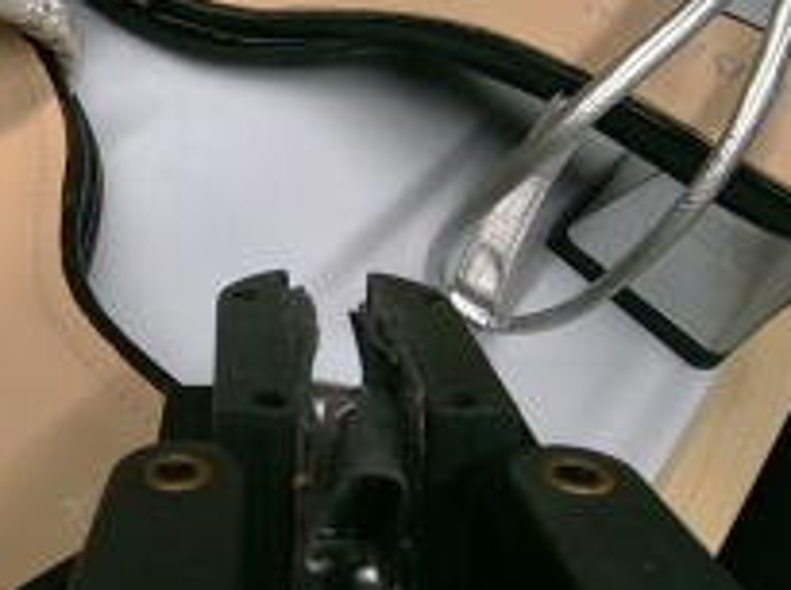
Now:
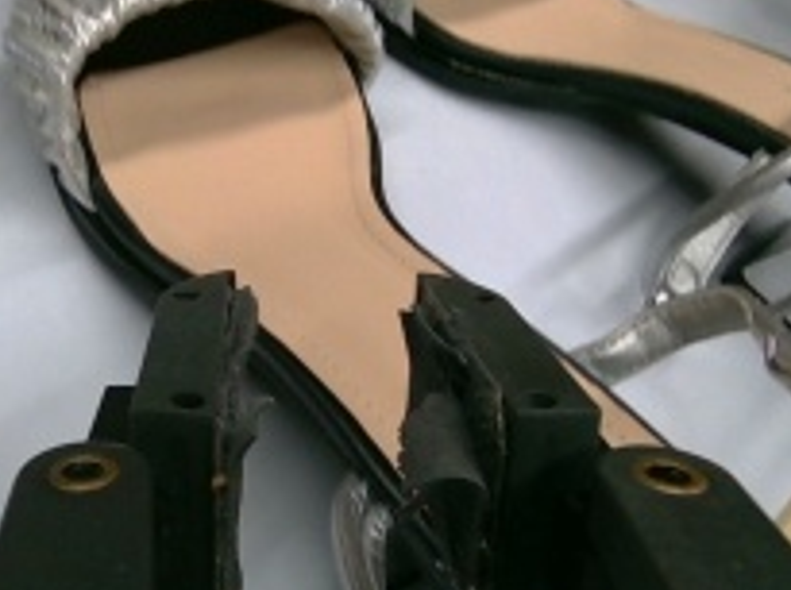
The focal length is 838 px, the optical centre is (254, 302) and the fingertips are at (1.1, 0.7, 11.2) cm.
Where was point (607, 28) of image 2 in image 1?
out of view
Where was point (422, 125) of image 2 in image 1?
[168, 113]
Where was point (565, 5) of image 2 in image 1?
out of view
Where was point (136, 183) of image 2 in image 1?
out of view
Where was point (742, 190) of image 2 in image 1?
[536, 149]
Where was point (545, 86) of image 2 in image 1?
[309, 42]
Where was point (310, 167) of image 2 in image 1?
out of view
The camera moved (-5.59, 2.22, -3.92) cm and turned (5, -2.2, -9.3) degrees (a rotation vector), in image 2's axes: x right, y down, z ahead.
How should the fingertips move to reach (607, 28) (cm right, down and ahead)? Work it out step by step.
Same point in image 1: out of view, so can't triangulate
Estimated depth ≈ 26.3 cm
Right of the camera ≈ 11.2 cm
Down from the camera ≈ -8.7 cm
Offset = (right, down, depth) − fingertips = (11.2, -8.7, 26.3) − (1.1, 0.7, 11.2) = (10.1, -9.4, 15.1) cm
Between the fingers? no
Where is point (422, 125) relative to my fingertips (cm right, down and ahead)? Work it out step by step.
Same point in image 1: (168, 113)
Lens distortion: small
Corrected for the turn = (168, 113) rotated by (-5, 2.2, 9.3) degrees = (227, 180)
Shift in x = 227 − 422 = -195 px
Pixels from centre = 227 − 254 = -27 px
Depth = (focal length × move right − pixels from centre × move ahead) ÷ shift = (838 × (-5.59) − (-27) × (-3.92)) ÷ (-195) = (-4684.42 − 105.84) ÷ (-195) = -4790.26 ÷ (-195) = 24.6 cm
Right of the camera = (x − centre x) × depth ÷ focal length = (422 − 254) × 24.6 ÷ 838 = 4.9 cm
Down from the camera = (y − centre y) × depth ÷ focal length = (125 − 302) × 24.6 ÷ 838 = -5.2 cm
Offset = (right, down, depth) − fingertips = (4.9, -5.2, 24.6) − (1.1, 0.7, 11.2) = (3.8, -5.9, 13.4) cm
Between the fingers? no
